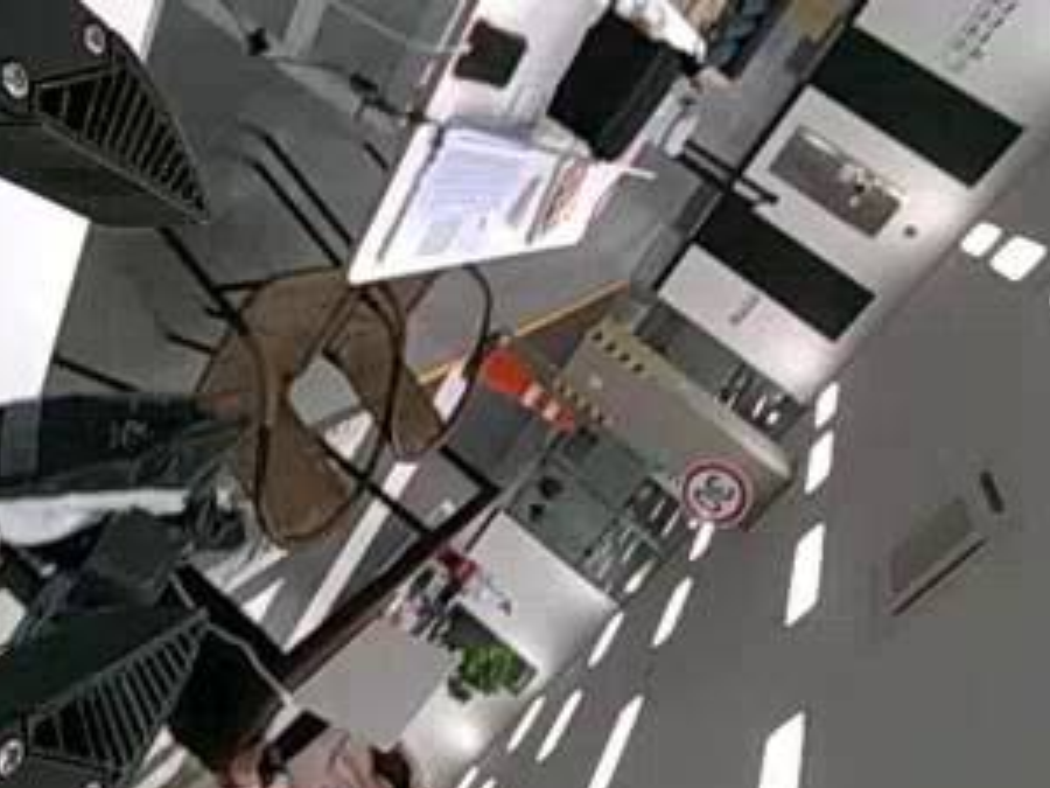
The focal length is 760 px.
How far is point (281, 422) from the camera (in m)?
1.65
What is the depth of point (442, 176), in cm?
115.7
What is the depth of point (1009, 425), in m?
3.99
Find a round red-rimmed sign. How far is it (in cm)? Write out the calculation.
Position in the image: (715, 481)
Edge pixels: (684, 495), (750, 495)
Span in pixels = 750 − 684 = 66 px
Physical span ≈ 41.0 cm
Distance = focal length × physical span ÷ span in pixels = 760 × 41.0 ÷ 66 = 472.1 cm
